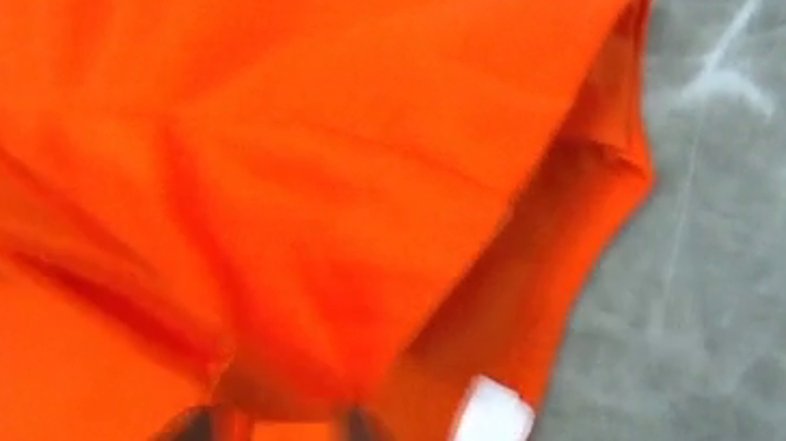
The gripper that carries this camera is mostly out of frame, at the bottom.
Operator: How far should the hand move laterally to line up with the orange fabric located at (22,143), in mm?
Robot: 77 mm left
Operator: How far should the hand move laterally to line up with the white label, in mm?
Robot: 55 mm right
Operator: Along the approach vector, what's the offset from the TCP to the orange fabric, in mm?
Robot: 114 mm
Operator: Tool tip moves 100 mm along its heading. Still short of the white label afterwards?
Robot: nope
